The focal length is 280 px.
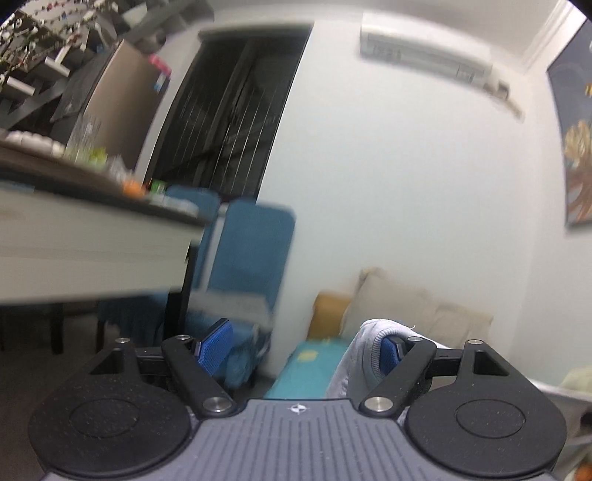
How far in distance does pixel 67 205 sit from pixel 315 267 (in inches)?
44.60

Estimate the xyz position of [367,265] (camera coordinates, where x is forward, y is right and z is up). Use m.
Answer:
(1.289, 0.324, -0.038)

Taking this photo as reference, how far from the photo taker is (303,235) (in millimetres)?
1367

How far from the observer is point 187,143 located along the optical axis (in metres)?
1.64

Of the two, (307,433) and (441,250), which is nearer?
(307,433)

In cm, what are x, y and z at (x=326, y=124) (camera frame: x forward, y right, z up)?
(137.1, 15.0, 72.2)

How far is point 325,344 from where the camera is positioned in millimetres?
1057

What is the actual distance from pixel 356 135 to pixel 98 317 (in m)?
1.58

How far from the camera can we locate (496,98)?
1176 millimetres

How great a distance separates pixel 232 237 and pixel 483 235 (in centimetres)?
129.5

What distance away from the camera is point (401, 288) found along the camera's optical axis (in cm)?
114.4

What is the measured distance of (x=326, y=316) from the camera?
117.7cm

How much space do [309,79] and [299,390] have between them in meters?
1.60

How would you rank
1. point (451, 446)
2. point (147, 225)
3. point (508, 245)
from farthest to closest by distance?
1. point (508, 245)
2. point (147, 225)
3. point (451, 446)

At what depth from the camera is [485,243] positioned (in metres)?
1.18

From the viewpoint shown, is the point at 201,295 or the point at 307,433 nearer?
the point at 307,433

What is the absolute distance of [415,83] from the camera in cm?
128.6
